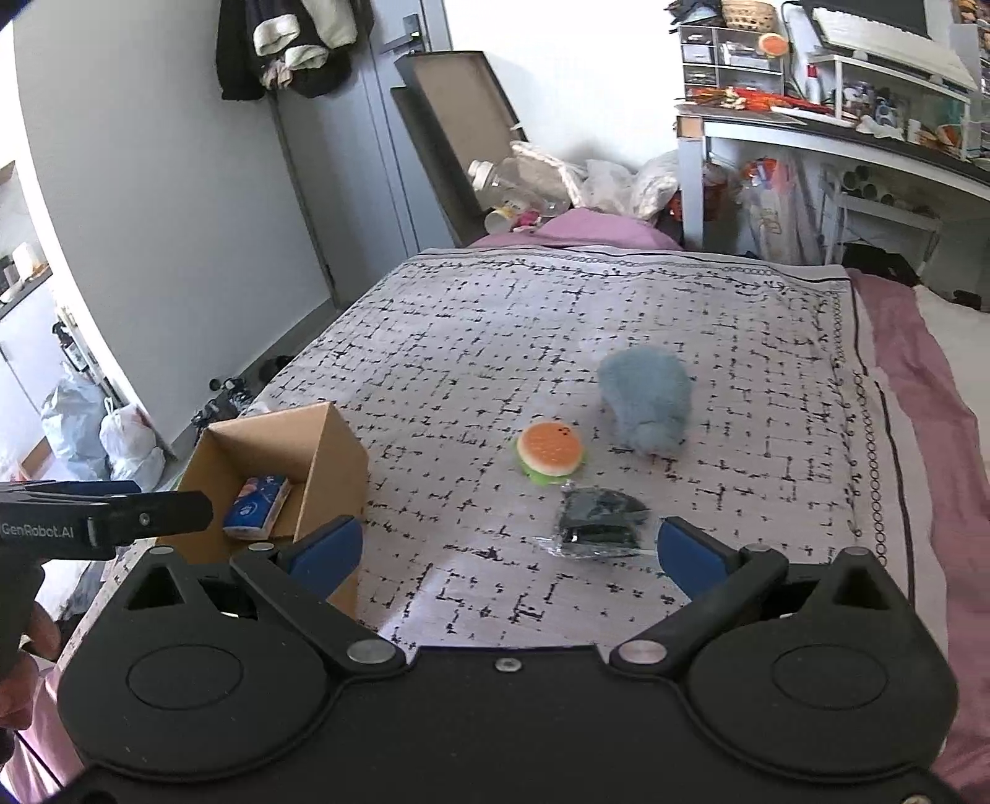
Hit the cardboard box at pixel (273, 448) from its right side, as seen in the image: would it move toward the picture's middle?

no

Should a rope on the grey-blue plush be pulled rightwards to centre it in the frame?

no

Poking the grey-blue plush so it moves toward the image's vertical centre line: left or right side?

right

